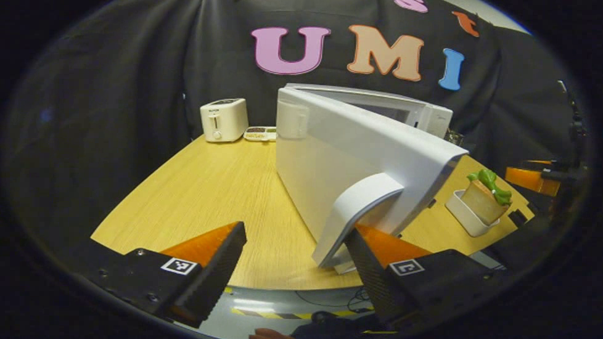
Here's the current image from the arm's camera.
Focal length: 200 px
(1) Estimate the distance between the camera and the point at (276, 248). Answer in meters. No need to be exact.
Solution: 0.27 metres.
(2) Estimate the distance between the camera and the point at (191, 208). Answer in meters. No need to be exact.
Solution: 0.33 metres.
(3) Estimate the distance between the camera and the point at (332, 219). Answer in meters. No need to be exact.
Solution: 0.15 metres.
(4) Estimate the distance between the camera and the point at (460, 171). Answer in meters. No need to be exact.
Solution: 0.55 metres.
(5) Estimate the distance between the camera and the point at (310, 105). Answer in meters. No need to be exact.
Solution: 0.23 metres.
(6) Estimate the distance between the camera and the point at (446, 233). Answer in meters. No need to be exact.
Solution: 0.29 metres.
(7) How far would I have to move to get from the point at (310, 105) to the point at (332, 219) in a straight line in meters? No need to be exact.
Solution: 0.15 metres.
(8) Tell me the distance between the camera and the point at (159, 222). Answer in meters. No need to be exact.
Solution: 0.28 metres.
